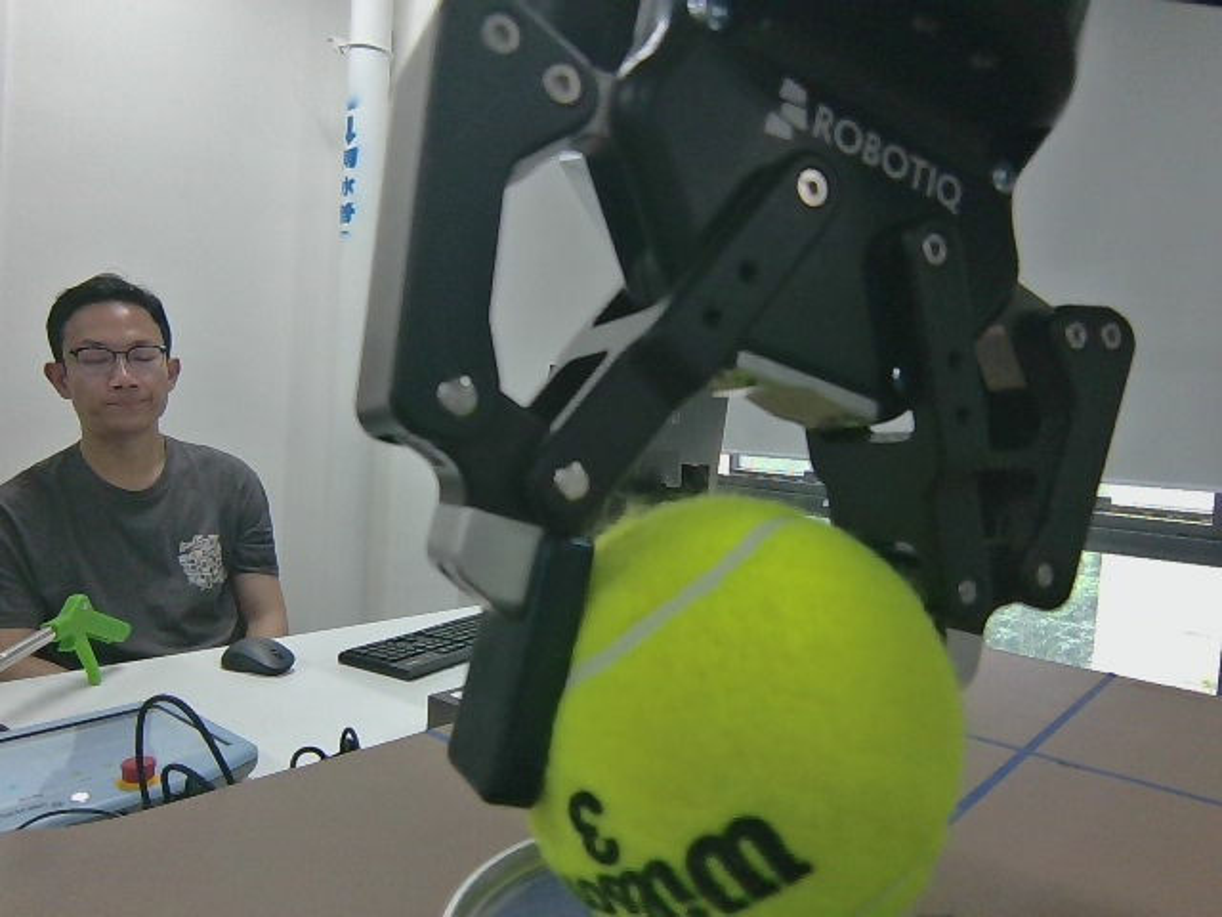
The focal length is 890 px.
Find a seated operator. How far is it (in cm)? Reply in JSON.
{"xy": [134, 499], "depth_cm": 149.7}
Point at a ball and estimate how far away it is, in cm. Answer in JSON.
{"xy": [745, 734], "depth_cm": 11.6}
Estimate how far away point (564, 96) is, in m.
0.127
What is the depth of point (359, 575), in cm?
267.4
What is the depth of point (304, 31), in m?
2.672
